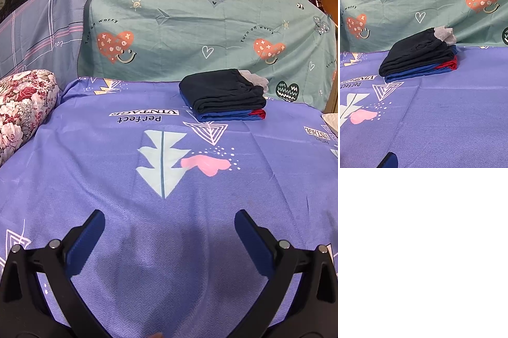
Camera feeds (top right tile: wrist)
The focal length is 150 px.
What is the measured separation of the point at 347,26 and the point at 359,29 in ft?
0.326

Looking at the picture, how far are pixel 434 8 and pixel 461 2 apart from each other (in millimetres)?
110

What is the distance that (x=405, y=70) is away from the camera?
1.414ft

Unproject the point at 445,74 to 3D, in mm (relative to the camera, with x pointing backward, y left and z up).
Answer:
(-420, -59, 29)

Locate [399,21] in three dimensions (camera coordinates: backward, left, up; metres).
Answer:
(-0.611, 0.120, 0.275)

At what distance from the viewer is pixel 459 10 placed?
1.728ft

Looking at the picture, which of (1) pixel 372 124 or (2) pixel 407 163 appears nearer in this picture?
(2) pixel 407 163

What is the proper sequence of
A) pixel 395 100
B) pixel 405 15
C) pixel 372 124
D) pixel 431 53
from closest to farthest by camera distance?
pixel 372 124 → pixel 395 100 → pixel 431 53 → pixel 405 15

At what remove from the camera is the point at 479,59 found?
454 mm

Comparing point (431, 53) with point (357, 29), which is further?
point (357, 29)

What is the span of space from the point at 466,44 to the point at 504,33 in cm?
17.6

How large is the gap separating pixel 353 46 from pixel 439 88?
24.93 inches

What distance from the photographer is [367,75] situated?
0.511 metres

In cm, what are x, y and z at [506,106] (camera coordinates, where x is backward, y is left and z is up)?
(-27.0, -16.8, -4.2)

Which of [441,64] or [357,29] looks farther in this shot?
[357,29]

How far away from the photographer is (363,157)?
0.716 ft

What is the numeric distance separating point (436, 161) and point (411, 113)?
0.131 metres

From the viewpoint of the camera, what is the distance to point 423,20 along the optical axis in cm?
58.9

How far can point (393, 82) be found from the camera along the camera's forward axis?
1.435 ft

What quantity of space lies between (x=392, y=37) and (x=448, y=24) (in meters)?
0.259

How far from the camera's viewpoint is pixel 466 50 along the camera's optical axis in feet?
1.713

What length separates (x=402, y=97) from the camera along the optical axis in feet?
1.184

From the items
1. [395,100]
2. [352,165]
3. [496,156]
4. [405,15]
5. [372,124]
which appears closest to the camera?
[496,156]
